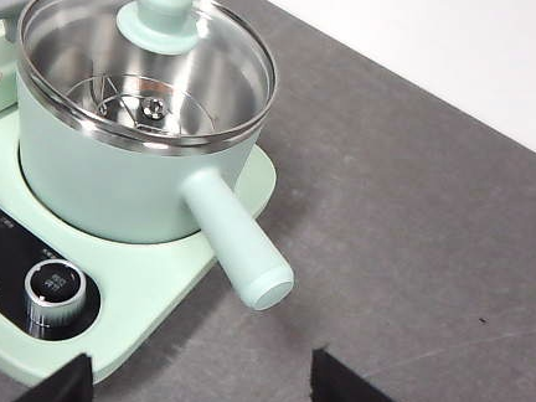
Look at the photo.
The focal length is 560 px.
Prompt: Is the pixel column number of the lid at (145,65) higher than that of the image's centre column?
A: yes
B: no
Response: B

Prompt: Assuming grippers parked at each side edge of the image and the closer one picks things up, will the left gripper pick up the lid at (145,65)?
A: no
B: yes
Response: B

